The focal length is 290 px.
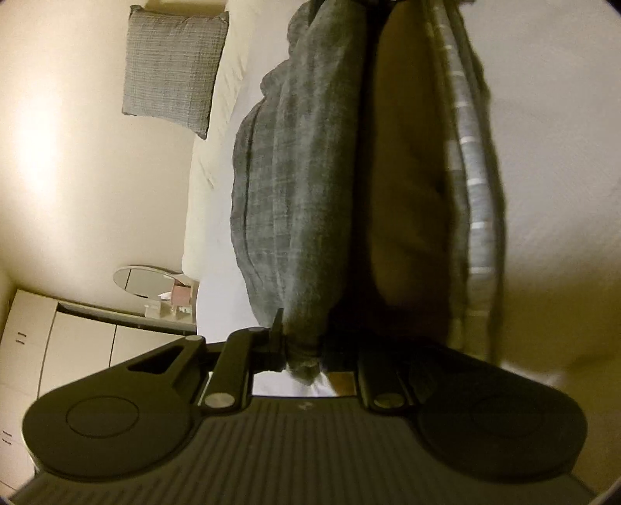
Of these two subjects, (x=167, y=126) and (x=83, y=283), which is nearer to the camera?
(x=167, y=126)

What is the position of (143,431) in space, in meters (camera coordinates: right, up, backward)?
(-0.034, -0.038, -0.044)

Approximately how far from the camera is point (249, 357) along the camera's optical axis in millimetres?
84

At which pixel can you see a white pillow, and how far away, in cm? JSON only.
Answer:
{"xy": [212, 167], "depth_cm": 89.6}

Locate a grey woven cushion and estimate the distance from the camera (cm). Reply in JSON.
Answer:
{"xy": [175, 66], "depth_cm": 65.3}

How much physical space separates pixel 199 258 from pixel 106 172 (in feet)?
2.100

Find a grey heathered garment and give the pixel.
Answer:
(299, 187)

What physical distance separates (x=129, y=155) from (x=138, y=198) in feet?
0.832

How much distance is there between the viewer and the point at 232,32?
22.89 inches

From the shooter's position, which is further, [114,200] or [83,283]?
[83,283]

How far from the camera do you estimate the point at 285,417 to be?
0.056m

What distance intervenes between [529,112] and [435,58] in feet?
0.155

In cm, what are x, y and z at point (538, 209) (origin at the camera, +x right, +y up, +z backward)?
(8.8, 1.6, -8.2)

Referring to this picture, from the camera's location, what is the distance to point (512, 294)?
0.299 feet

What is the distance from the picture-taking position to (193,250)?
1300 millimetres

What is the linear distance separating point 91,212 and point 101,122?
0.592m

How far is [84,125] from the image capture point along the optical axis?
2.862 ft

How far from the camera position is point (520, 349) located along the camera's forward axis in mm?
84

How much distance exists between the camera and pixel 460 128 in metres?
0.096

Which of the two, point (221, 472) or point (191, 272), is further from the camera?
point (191, 272)
